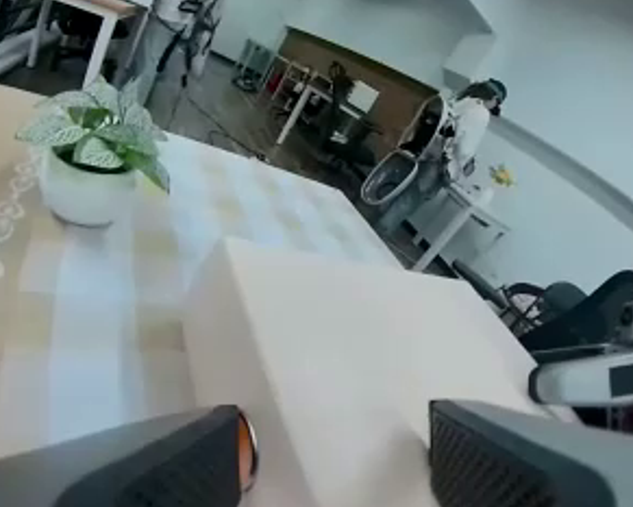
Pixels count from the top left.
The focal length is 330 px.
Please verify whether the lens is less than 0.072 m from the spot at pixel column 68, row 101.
no

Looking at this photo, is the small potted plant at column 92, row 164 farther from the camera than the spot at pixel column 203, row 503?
yes

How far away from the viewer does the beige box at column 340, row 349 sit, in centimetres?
about 13 cm

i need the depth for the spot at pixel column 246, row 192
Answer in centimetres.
about 34 cm

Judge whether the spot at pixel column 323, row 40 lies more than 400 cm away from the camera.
yes

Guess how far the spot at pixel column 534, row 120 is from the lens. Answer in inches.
about 88 in

